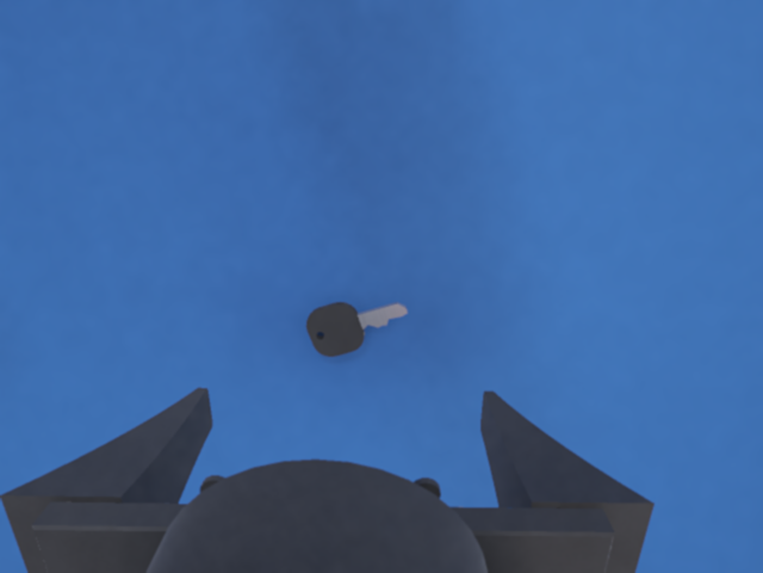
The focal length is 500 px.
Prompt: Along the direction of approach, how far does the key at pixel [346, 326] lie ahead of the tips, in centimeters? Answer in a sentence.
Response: Projected onto the approach axis, the distance from the fingertips to the key at pixel [346, 326] comes to 8.7 centimeters.

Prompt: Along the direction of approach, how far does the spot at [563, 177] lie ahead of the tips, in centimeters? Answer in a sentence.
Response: Projected onto the approach axis, the distance from the fingertips to the spot at [563, 177] comes to 9.0 centimeters.

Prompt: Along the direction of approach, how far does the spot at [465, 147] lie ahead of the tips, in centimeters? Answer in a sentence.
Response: Projected onto the approach axis, the distance from the fingertips to the spot at [465, 147] comes to 9.1 centimeters.

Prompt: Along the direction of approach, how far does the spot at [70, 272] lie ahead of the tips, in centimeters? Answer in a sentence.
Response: Projected onto the approach axis, the distance from the fingertips to the spot at [70, 272] comes to 9.3 centimeters.

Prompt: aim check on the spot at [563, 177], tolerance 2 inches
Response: No

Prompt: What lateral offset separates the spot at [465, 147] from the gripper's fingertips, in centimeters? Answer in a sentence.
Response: The lateral shift required before the jaws line up with the spot at [465, 147] is 4.2 centimeters to the right.

